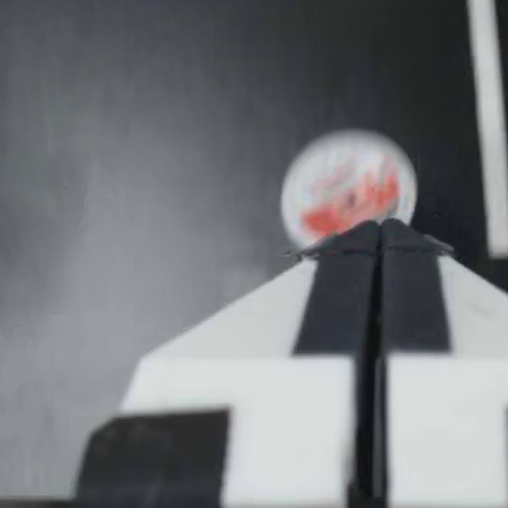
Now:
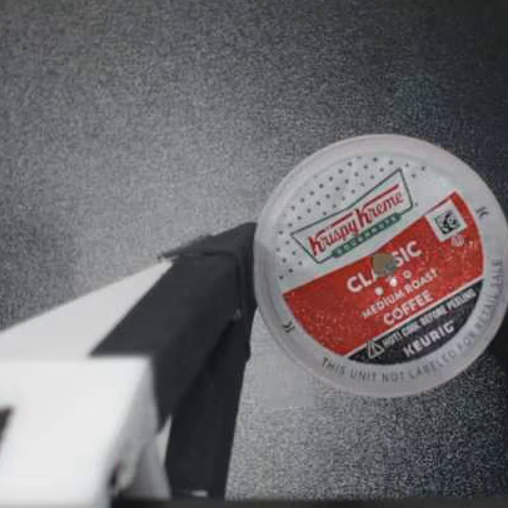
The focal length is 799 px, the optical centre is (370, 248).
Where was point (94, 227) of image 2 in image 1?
[105, 170]
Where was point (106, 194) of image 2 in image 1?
[117, 146]
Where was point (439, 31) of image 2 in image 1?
[381, 51]
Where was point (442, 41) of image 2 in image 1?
[382, 58]
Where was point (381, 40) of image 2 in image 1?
[338, 53]
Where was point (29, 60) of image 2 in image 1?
[62, 41]
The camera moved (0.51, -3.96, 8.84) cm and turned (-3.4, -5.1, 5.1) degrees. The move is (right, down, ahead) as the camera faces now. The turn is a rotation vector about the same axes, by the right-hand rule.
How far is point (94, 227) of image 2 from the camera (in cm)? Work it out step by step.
Match in image 1: (105, 170)
Lens distortion: small
With the camera's turn undone = (105, 170) rotated by (3.4, 5.1, -5.1) degrees = (173, 145)
Disparity in y = 145 - 227 = -82 px
Pixels from centre = 145 - 248 = -103 px
Depth = (focal length · move down - pixels from centre · move ahead) / disparity = (799 · (-3.96) - (-103) · 8.84) / (-82) = (-3164.04 - (-910.52)) / (-82) = -2253.52 / (-82) = 27.5 cm
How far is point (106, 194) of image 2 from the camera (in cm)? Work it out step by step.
Match in image 1: (117, 146)
Lens distortion: small
With the camera's turn undone = (117, 146) rotated by (3.4, 5.1, -5.1) degrees = (182, 120)
Disparity in x = 182 - 106 = 76 px
Pixels from centre = 182 - 370 = -188 px
Depth = (focal length · move right - pixels from centre · move ahead) / disparity = (799 · 0.51 - (-188) · 8.84) / 76 = (407.49 - (-1661.92)) / 76 = 2069.41 / 76 = 27.2 cm
